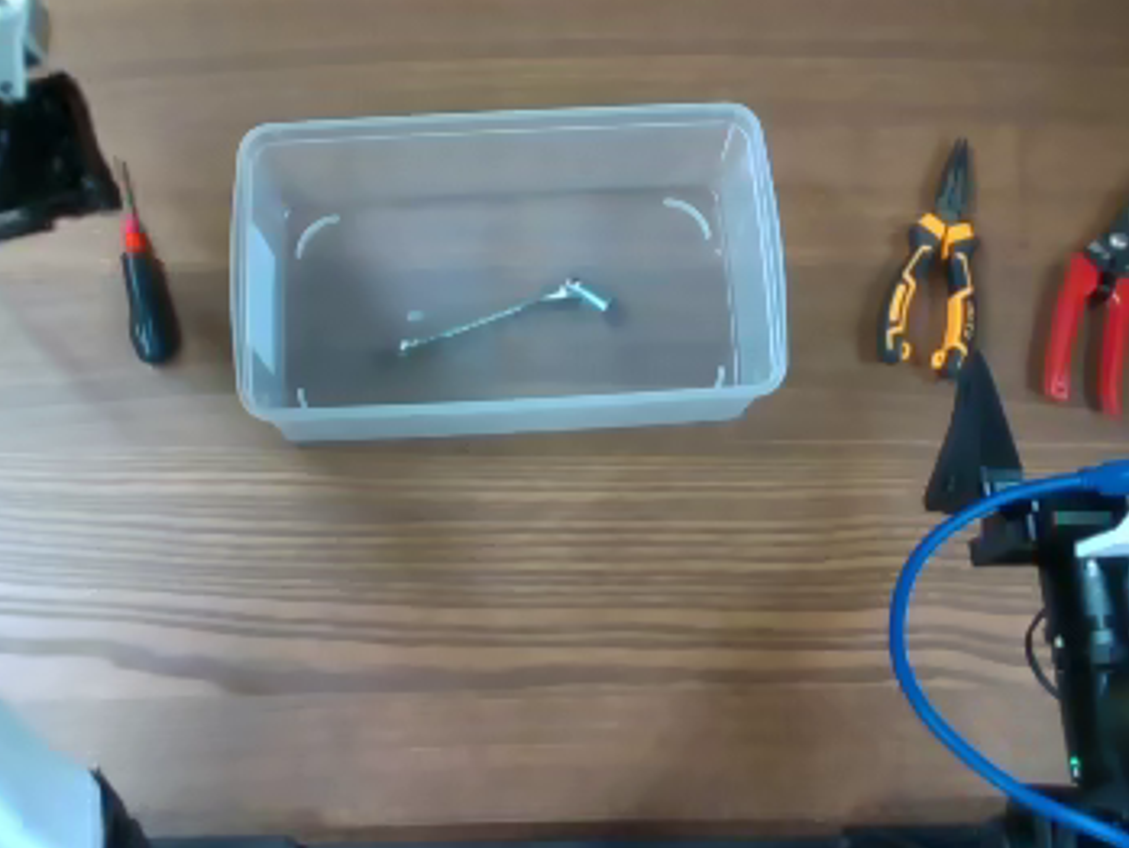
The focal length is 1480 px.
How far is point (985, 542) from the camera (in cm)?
71.6
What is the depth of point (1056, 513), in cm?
67.4
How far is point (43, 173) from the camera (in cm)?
75.2
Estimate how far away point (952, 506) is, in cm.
70.6
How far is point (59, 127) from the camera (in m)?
0.755
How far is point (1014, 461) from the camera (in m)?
0.682
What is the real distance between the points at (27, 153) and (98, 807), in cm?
32.2
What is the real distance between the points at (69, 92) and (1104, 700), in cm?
57.3
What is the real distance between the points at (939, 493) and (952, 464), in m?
0.019
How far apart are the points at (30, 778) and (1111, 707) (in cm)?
46.3
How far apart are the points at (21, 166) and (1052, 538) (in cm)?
53.1
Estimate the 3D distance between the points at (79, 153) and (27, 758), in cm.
29.9
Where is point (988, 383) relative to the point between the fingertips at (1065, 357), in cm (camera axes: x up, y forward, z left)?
-1.2, -2.9, 4.8
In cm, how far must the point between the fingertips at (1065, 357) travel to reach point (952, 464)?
8.1
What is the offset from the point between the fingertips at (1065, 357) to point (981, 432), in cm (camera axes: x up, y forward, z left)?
-3.5, -4.6, 5.7
